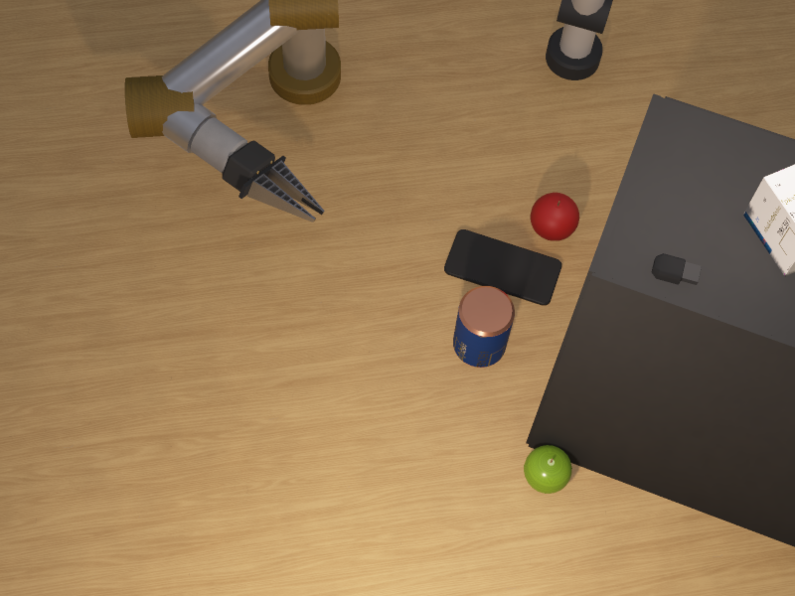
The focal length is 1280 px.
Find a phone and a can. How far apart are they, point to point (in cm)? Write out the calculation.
Phone: pixel (503, 266), depth ~ 183.0 cm
Can: pixel (483, 326), depth ~ 167.4 cm
Gap across the image ~ 9.0 cm
Depth gap = 183.0 - 167.4 = 15.6 cm
Straight-line distance = sqrt(gap across the image**2 + depth gap**2) = sqrt(9.0**2 + 15.6**2) = 18.0 cm
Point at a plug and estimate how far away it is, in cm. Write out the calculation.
Pixel: (675, 269)
Edge pixels: (653, 264), (699, 276)
Size in pixels = sqrt((699 - 653)**2 + (276 - 264)**2) = 48 px
Real size ~ 4.7 cm
Distance = focal length * real size / size in pixels = 1280 * 4.7 / 48 = 125.3 cm
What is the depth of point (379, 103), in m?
1.956
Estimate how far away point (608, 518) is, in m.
1.679
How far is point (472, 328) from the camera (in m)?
1.673
